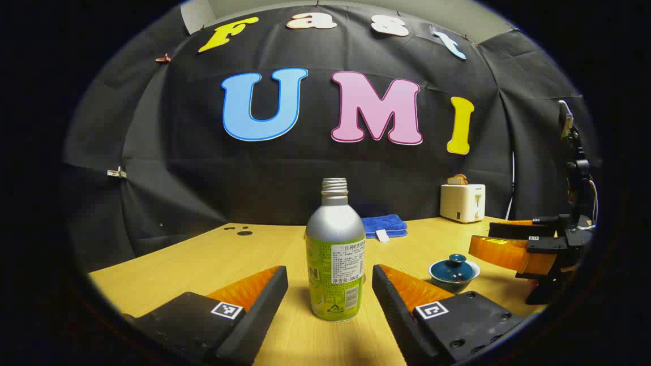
The spot at (429, 244) is less than 30 inches from camera, true? Answer yes or no.
Yes
Tell me how far it is between the spot at (429, 244) and the spot at (257, 81). Reply in plain English.
26 inches
Find the depth of the spot at (257, 81). Reply in plain English.
Approximately 17 inches.
Where along the depth axis is the spot at (393, 108), counting from the camera? Reply in plain English.
The camera is 18 inches from the spot at (393, 108).
What distance separates the spot at (205, 196) from the camera? Reply in plain English.
19 inches from the camera.
I'm trying to tell which is farther from the camera, the spot at (205, 291) or the spot at (347, 271). Reply in plain English.
Probably the spot at (205, 291).
What distance is the spot at (327, 84) from the camera at? Reply in plain English.
Estimated at 18 inches.
